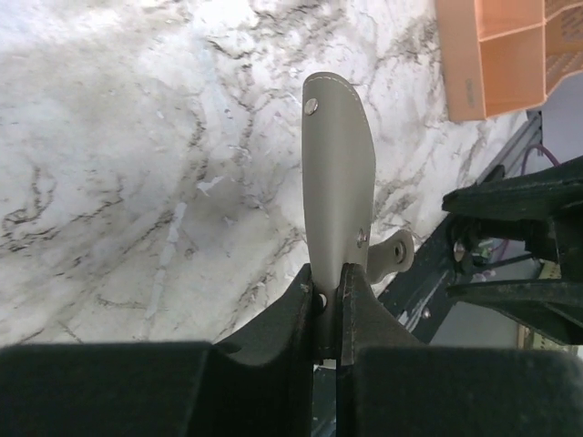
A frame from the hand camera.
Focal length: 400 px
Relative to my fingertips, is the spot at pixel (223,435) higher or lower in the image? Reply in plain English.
In the image, the spot at pixel (223,435) appears lower than the fingertips.

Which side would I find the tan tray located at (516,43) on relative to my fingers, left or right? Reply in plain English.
My answer: right.

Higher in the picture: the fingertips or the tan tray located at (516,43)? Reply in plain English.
In the picture, the tan tray located at (516,43) appears higher than the fingertips.

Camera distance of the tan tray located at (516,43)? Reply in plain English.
The camera is 16.6 inches from the tan tray located at (516,43).

